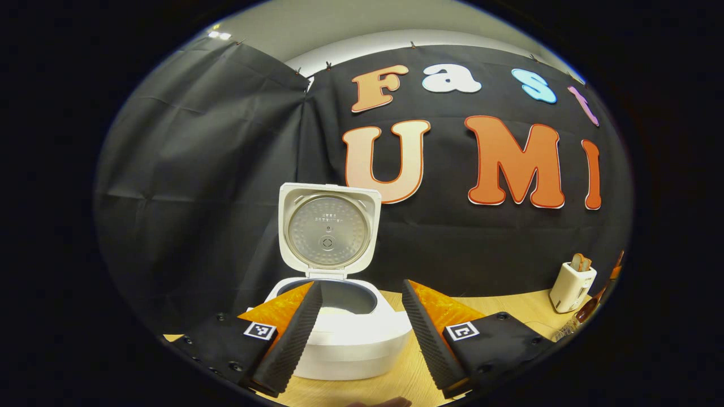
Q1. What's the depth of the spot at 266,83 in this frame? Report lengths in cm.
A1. Roughly 67.2 cm.

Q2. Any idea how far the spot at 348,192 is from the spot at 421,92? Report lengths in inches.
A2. Roughly 21.6 in.

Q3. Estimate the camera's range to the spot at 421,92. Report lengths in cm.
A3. Roughly 54.4 cm.

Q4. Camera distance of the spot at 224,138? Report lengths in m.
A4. Roughly 0.519 m.

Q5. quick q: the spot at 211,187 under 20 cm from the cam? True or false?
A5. False.

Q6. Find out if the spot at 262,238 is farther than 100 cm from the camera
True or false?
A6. False.

